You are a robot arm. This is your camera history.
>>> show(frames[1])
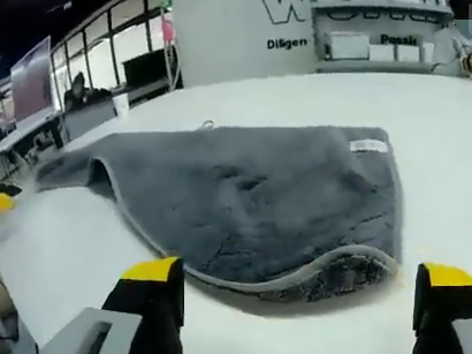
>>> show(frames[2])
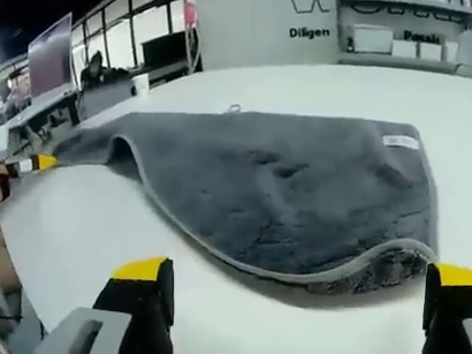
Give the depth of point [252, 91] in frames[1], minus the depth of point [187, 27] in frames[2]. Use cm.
-167.2 cm

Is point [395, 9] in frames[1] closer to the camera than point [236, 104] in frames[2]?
no

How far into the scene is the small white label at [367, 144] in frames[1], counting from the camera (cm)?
29.7 cm

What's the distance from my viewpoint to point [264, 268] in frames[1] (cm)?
16.6 cm

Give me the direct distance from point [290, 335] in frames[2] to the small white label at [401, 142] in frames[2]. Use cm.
28.1 cm

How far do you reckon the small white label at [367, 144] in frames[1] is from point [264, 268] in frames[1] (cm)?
23.5 cm

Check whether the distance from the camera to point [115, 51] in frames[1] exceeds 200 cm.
yes

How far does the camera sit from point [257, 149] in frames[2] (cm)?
31.8 cm

